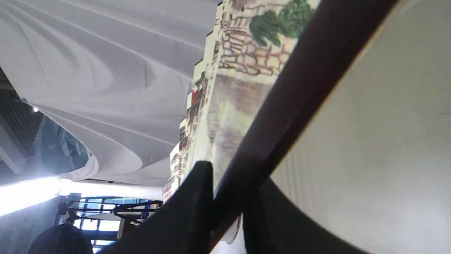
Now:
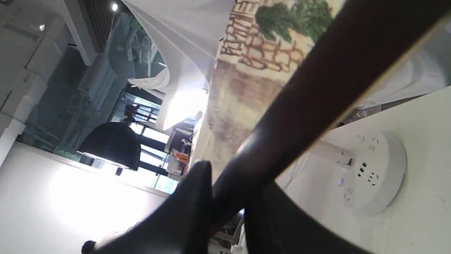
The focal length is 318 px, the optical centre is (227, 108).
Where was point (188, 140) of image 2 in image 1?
[137, 221]
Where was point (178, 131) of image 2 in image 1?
[123, 215]
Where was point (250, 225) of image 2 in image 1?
on the gripper
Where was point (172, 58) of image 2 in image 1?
[98, 145]
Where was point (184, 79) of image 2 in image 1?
[115, 159]
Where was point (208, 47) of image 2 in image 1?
[127, 123]
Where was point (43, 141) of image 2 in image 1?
out of view
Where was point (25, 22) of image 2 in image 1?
out of view
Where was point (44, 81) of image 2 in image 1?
out of view
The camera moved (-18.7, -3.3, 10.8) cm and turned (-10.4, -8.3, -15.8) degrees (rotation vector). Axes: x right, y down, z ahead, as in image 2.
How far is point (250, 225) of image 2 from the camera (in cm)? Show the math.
Same point in image 1: it moves with the camera, so can't triangulate
Depth by eye: about 10.0 cm
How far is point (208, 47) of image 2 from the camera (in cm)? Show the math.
Same point in image 1: (127, 123)
Lens distortion: small
With the camera's turn undone = (127, 123) rotated by (10.4, 8.3, 15.8) degrees = (182, 45)
Shift in x = 182 - 208 = -26 px
Pixels from centre = 182 - 227 = -45 px
Depth = (focal length * move right - pixels from centre * move ahead) / shift = (318 * (-18.7) - (-45) * 10.8) / (-26) = (-5946.6 - (-486)) / (-26) = -5460.6 / (-26) = 210.0 cm
